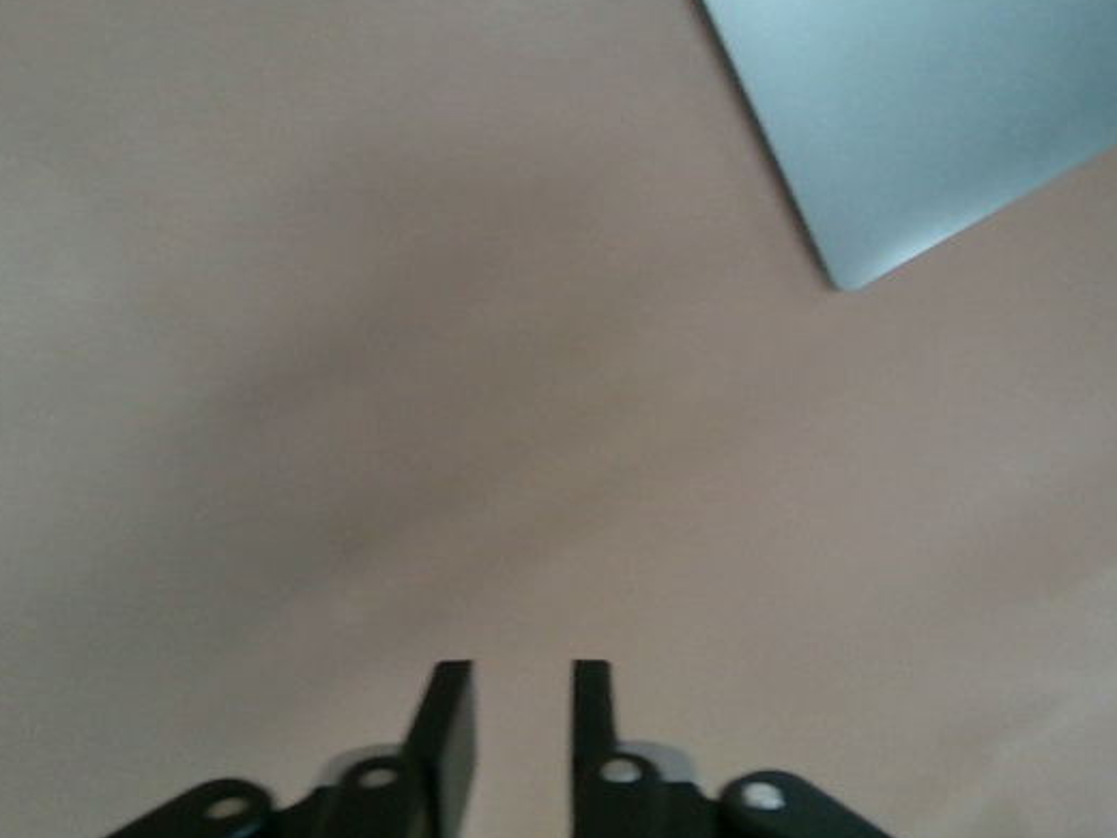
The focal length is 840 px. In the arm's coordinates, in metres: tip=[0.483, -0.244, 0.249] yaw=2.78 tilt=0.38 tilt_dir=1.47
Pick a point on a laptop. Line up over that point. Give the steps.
Laptop: pixel (944, 35)
Spot straight below the gripper: (497, 301)
Error right in the image ≈ 0.194 m
Error up in the image ≈ 0.109 m
Image right, in the arm's axes = (cos(yaw), sin(yaw)) = (cos(2.78), sin(2.78)) = (-0.935, 0.354)
Image up, in the arm's axes = (-sin(yaw), cos(yaw)) = (-0.354, -0.935)
Move = error right × image right + error up × image up = 0.194 × (-0.935, 0.354) + 0.109 × (-0.354, -0.935) = (-0.220, -0.033) m
New position = tip + move = (0.483, -0.244) + (-0.220, -0.033) = (0.263, -0.277) m
Length of the move = √((-0.220)² + (-0.033)²) = 0.222 m
Lined up before moving (within 0.02 m)? 0.222 ≥ 0.02, so no
